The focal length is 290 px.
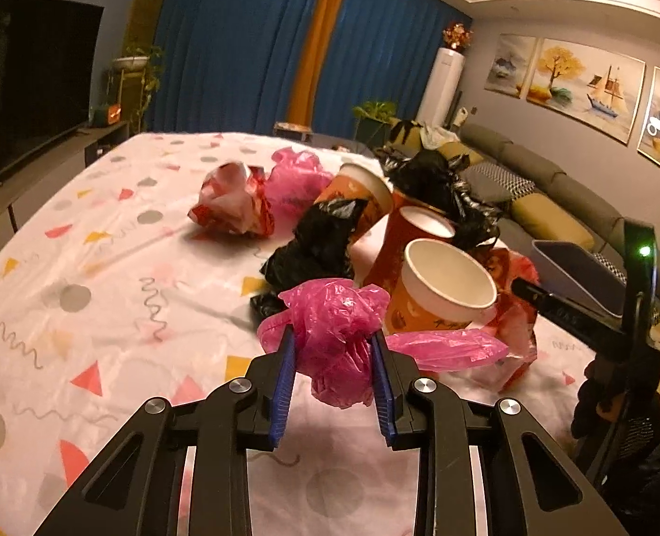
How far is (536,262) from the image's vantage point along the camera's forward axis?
0.398m

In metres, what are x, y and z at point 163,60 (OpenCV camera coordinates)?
(-1.764, -2.171, 2.035)

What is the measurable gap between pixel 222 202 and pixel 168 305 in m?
0.107

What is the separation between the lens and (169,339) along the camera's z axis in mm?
169

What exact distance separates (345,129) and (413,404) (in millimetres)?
3394

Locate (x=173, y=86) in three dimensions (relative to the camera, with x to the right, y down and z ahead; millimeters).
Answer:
(-1673, -1919, 2257)

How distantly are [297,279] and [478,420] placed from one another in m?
0.161

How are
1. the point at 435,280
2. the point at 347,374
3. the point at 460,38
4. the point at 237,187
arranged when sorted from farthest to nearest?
1. the point at 460,38
2. the point at 237,187
3. the point at 435,280
4. the point at 347,374

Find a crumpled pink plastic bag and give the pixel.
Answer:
(330, 311)

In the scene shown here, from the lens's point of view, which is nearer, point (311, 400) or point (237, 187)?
point (311, 400)

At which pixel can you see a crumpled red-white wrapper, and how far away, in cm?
[232, 202], 24.4 cm

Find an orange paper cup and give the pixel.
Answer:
(439,292)

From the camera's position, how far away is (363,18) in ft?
7.311

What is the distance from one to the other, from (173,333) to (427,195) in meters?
0.253

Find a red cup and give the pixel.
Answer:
[412,241]

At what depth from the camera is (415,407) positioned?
7.1cm

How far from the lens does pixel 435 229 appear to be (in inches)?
8.60

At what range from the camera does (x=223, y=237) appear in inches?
10.82

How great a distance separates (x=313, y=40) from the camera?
7.583 feet

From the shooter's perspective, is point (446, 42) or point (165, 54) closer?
point (165, 54)

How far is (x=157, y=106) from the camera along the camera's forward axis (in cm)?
232.7
